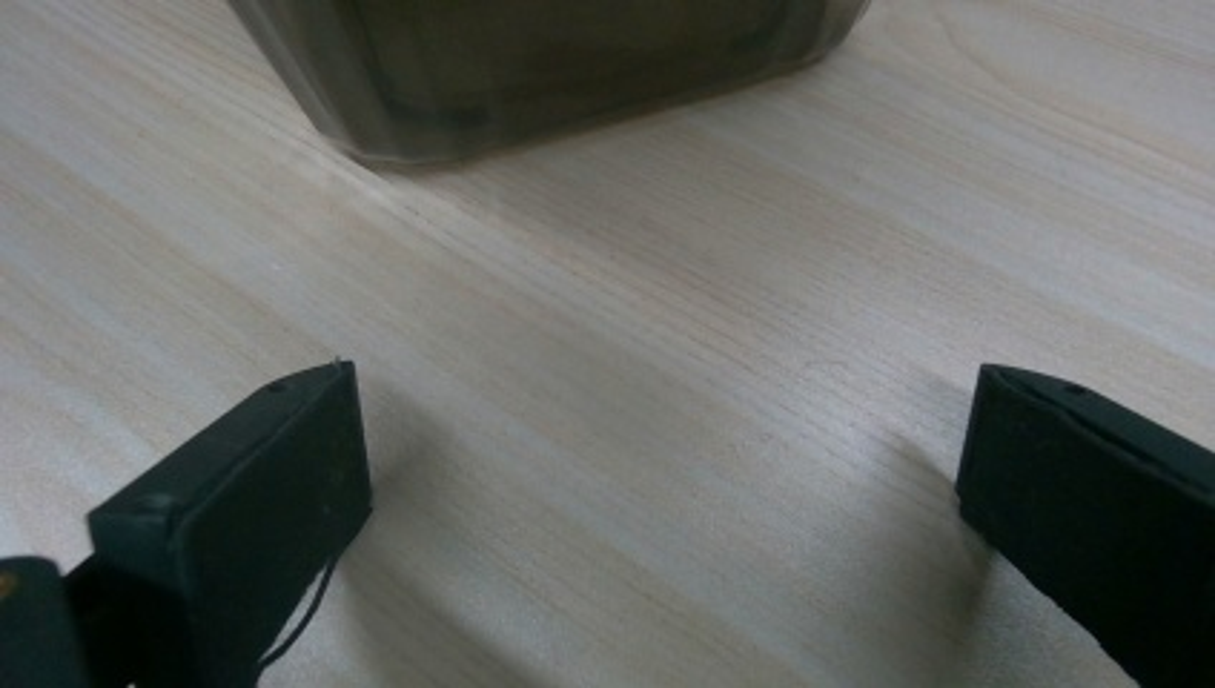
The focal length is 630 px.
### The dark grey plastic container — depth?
~10.4 cm

